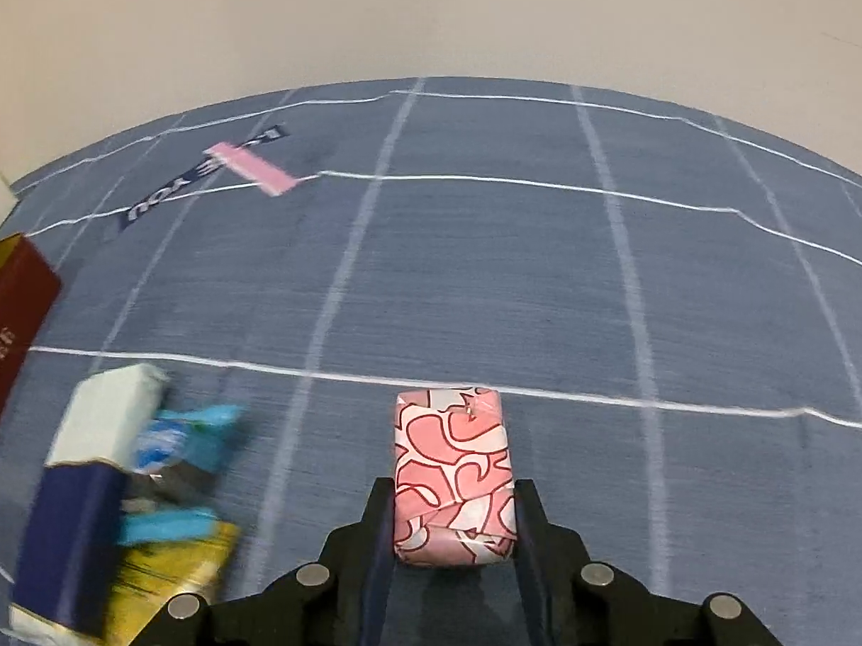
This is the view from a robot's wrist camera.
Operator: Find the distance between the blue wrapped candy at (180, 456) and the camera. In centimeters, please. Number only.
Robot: 11.5
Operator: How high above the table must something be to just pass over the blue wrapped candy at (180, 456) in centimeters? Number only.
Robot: 2.6
